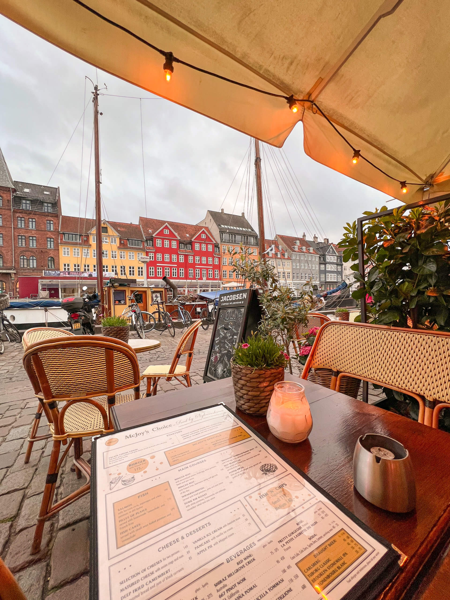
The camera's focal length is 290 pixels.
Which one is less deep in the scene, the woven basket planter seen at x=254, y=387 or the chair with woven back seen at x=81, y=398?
Closer: the woven basket planter
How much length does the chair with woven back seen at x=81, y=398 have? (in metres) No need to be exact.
Somewhere around 0.72 m.
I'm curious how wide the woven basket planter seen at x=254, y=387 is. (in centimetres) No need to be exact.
Just about 13 cm.
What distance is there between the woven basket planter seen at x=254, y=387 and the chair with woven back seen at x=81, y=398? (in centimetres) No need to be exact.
Estimated: 62 cm.
